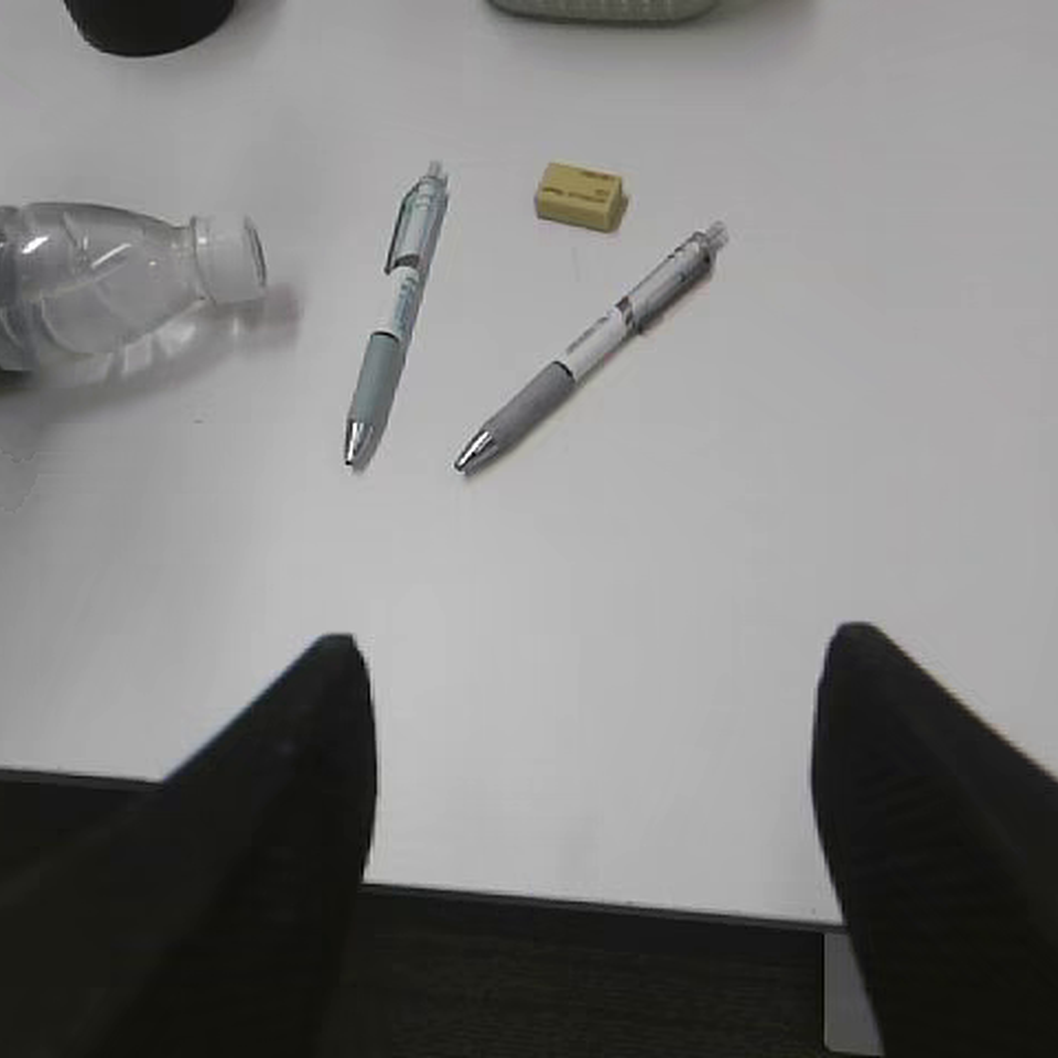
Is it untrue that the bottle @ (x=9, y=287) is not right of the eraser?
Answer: No.
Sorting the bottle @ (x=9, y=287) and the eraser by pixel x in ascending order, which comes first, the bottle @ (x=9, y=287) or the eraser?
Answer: The bottle.
